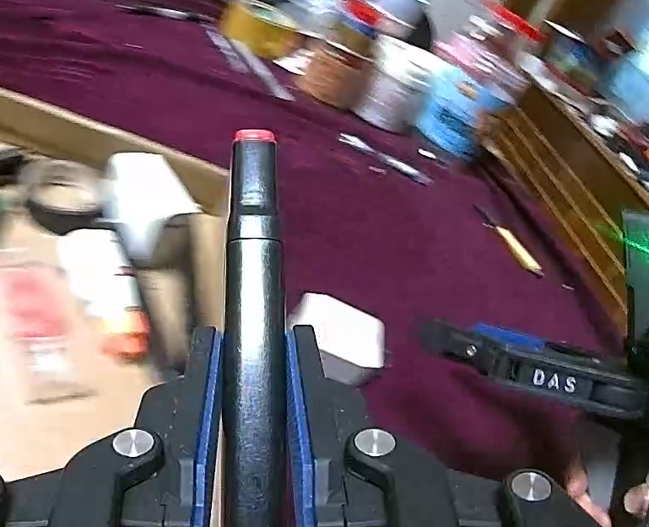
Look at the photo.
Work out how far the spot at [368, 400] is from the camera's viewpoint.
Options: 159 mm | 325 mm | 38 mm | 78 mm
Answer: 325 mm
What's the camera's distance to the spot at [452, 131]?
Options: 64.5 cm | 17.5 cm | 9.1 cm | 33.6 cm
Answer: 64.5 cm
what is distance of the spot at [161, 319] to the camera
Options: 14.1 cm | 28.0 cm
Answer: 28.0 cm
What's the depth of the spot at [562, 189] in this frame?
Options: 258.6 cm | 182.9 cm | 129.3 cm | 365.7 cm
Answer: 129.3 cm
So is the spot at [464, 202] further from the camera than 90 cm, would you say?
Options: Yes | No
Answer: No
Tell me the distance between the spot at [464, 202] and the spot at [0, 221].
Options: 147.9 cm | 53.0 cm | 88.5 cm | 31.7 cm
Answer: 53.0 cm
